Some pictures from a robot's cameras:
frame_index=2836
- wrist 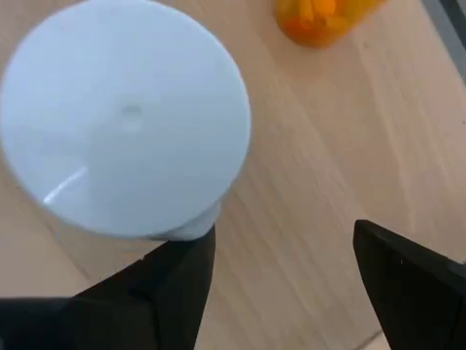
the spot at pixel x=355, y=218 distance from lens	0.145 metres.
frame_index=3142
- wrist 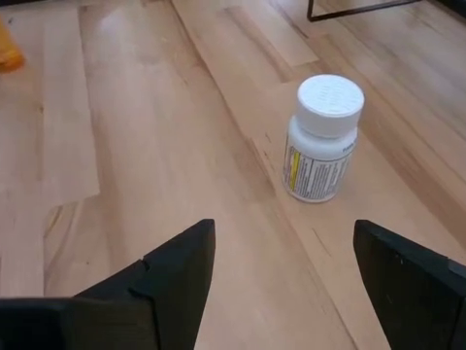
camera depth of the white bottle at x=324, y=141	0.208 metres.
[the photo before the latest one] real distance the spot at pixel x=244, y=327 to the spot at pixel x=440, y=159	0.125 metres.
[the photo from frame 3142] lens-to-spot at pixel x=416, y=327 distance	0.069 metres.
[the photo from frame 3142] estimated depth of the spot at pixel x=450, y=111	0.316 metres.
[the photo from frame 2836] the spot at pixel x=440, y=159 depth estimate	0.150 metres.
